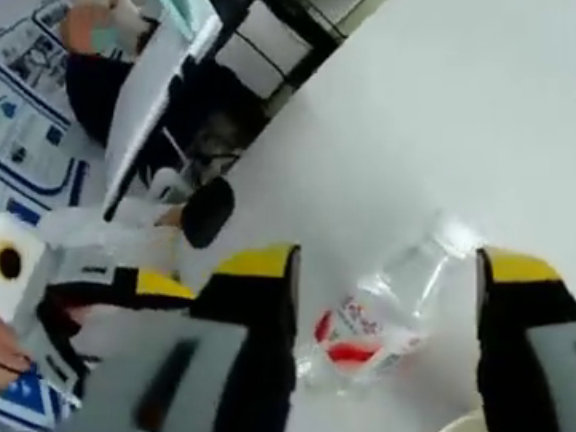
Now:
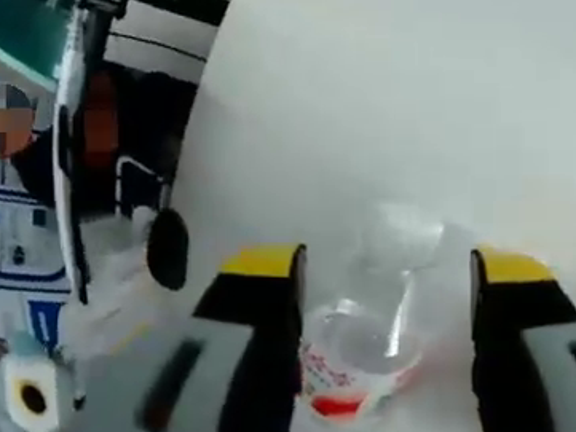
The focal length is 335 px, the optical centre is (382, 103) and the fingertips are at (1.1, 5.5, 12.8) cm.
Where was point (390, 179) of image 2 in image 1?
[436, 190]
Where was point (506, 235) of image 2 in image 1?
[516, 247]
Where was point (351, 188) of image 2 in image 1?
[396, 192]
